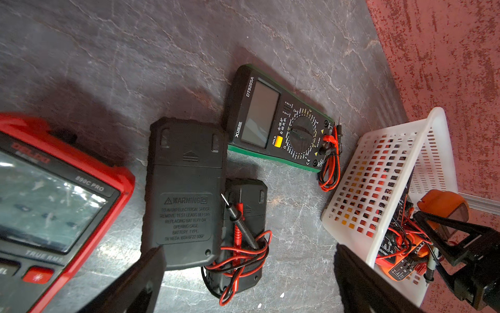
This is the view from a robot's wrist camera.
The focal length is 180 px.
open gripper how much for the green multimeter at (x=281, y=122)?
[A] 4.1cm
[B] 7.9cm
[C] 2.1cm
[D] 1.1cm
B
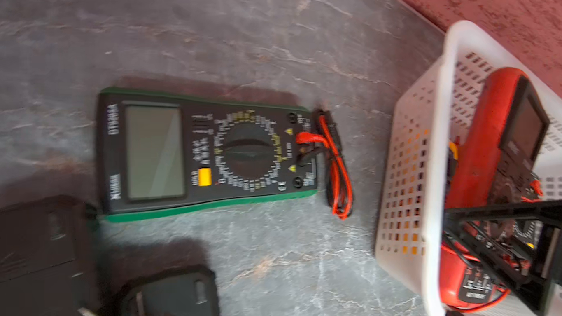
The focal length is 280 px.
open gripper how much for the green meter at (x=205, y=150)?
[A] 5.0cm
[B] 3.3cm
[C] 7.8cm
[D] 2.1cm
C
